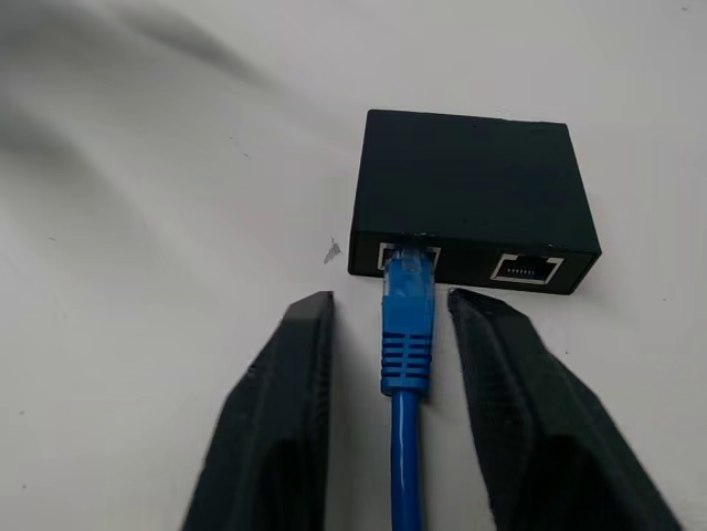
range the point at x=368, y=509 to the point at x=431, y=428 (centimeters):
2
the point at x=268, y=224 / the point at x=339, y=251 distance (centimeters):
2
lens-to-point at x=268, y=224 distance (centimeters):
12
farther item, the point at x=339, y=251 vs the point at x=431, y=428:
point at x=339, y=251
